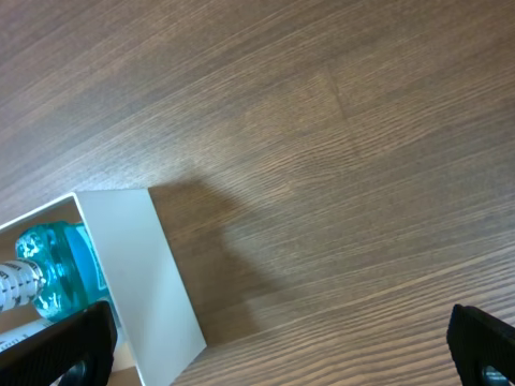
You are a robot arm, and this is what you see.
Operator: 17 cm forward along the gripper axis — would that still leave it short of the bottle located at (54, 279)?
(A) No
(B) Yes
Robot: (A)
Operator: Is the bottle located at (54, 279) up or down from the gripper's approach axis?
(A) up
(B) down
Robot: (B)
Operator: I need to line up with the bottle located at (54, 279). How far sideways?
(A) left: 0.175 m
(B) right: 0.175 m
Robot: (A)
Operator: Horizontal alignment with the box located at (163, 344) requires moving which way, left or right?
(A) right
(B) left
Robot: (B)
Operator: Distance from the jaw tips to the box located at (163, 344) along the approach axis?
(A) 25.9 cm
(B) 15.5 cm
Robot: (B)
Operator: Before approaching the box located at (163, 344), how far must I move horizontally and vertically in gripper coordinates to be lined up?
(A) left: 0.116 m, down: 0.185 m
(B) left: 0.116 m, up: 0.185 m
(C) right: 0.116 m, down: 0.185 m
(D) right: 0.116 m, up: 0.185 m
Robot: (A)
